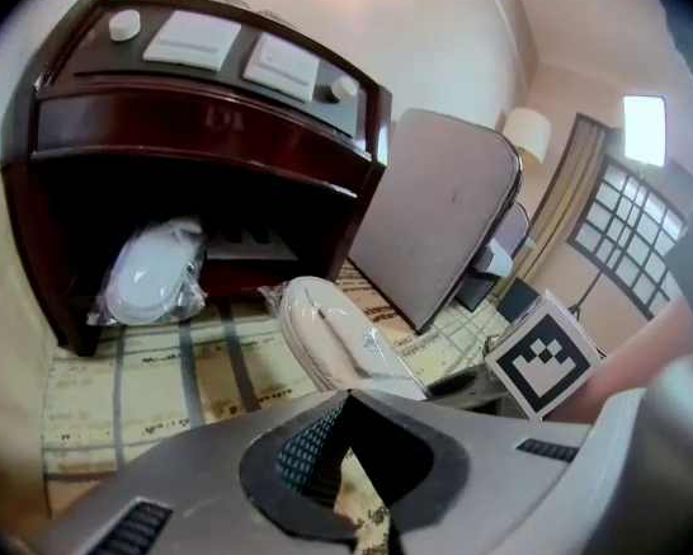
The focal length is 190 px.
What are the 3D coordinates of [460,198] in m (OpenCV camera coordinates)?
(0.320, -0.228, 0.483)

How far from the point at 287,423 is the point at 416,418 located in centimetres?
5.5

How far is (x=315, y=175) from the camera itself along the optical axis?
25.5 centimetres

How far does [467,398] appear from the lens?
12.7 centimetres

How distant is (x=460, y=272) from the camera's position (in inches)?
19.21

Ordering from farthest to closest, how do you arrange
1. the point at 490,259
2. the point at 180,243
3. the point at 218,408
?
the point at 490,259 → the point at 180,243 → the point at 218,408

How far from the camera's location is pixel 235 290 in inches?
11.26

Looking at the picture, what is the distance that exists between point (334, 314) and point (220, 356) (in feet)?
0.76

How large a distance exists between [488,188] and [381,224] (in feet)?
1.29

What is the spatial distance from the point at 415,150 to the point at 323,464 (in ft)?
2.63

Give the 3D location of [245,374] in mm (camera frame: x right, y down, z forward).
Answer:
(-173, 162, 283)

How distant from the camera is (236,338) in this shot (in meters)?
0.33

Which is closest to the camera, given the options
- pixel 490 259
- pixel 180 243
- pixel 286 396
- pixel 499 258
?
pixel 180 243

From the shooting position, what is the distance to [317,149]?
0.769 ft

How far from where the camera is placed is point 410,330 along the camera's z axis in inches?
23.56

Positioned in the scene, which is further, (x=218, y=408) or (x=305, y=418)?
(x=218, y=408)

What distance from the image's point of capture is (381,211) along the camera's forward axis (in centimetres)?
73.3

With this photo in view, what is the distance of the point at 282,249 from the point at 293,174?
24.2cm

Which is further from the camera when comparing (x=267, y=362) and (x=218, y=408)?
(x=267, y=362)

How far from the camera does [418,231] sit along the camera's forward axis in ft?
1.96

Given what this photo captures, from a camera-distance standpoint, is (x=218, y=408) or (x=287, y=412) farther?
(x=218, y=408)

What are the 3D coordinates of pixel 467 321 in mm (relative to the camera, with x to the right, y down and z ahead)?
(616, 219, 863)

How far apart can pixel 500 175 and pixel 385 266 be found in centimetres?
46.5
